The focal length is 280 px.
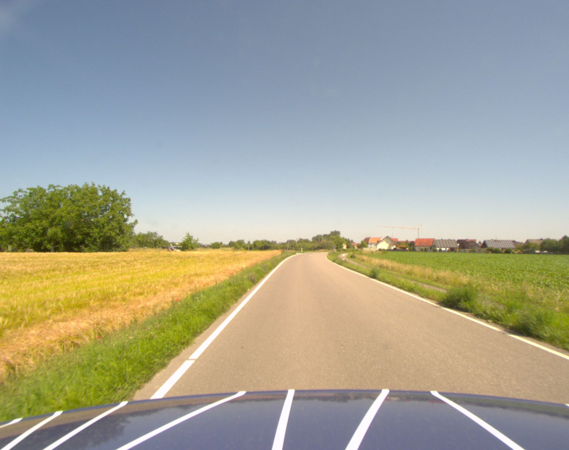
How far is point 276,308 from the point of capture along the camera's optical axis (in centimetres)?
742

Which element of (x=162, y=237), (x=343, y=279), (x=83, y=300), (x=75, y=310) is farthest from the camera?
(x=162, y=237)

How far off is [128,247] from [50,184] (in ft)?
41.0

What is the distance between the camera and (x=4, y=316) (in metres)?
7.63

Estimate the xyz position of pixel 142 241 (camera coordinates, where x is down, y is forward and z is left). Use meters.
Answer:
(4.51, 73.27, 36.83)

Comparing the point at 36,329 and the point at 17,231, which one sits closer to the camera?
the point at 36,329

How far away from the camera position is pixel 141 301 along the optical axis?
8.92 meters

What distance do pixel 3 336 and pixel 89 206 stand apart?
3859 cm

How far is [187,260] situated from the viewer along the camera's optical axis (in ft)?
104

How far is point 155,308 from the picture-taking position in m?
7.59

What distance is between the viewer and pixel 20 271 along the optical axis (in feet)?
62.9

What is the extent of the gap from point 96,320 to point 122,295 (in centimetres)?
431

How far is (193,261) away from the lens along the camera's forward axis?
103 feet

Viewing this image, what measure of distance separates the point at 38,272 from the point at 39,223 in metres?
25.5

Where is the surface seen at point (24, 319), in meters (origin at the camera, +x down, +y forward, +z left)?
(2.25, 6.55, 6.13)

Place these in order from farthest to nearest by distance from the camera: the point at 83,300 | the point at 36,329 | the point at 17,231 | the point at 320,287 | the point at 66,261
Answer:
1. the point at 17,231
2. the point at 66,261
3. the point at 320,287
4. the point at 83,300
5. the point at 36,329

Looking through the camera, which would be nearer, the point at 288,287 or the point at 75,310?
the point at 75,310

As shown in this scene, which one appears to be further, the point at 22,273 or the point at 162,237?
the point at 162,237

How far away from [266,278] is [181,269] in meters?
11.5

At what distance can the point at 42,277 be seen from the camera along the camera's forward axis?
53.0 feet

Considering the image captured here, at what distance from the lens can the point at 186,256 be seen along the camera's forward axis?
37.0m

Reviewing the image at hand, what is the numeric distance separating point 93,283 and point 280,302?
444 inches

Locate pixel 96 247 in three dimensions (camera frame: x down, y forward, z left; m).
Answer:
(3.39, 40.22, 26.71)
